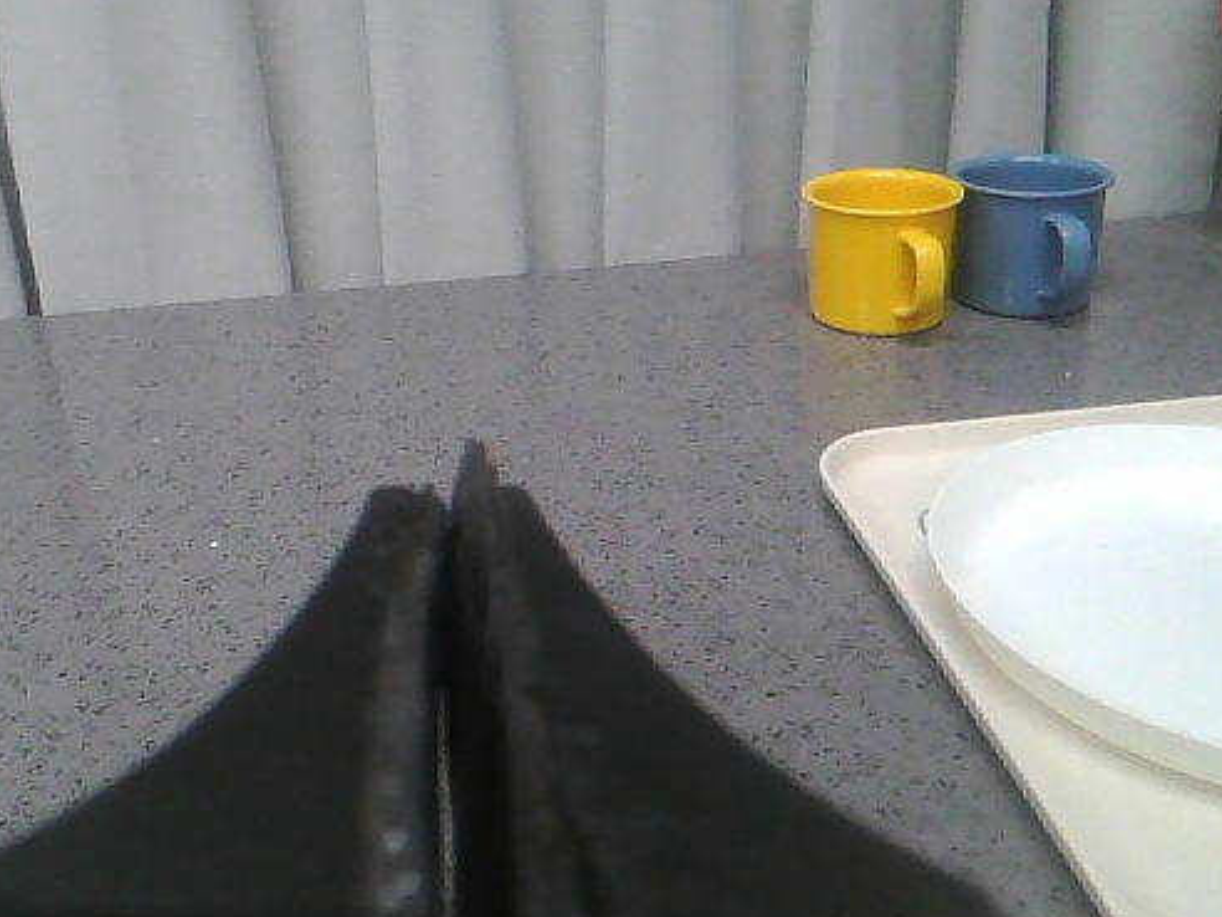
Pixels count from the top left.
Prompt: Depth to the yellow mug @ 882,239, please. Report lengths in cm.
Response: Around 60.4 centimetres.

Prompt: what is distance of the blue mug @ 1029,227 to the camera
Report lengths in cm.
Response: Close to 61.3 centimetres.

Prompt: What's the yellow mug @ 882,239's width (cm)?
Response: My estimate is 6.9 centimetres.

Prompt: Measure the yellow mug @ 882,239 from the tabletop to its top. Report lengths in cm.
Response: It stands 6.8 centimetres high.

